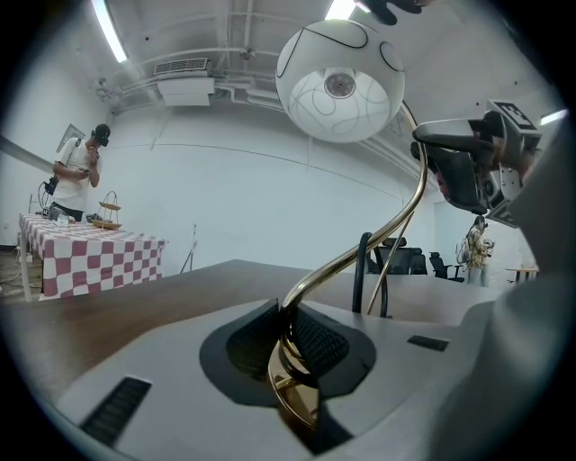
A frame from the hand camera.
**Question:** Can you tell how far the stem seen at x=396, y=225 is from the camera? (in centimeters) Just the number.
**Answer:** 9.8

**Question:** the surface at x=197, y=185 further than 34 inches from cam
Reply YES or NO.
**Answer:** YES

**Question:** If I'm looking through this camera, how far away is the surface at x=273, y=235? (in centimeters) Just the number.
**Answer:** 182.9

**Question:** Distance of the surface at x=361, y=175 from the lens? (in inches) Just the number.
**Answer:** 88.8

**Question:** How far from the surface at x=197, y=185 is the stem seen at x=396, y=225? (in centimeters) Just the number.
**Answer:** 211.4

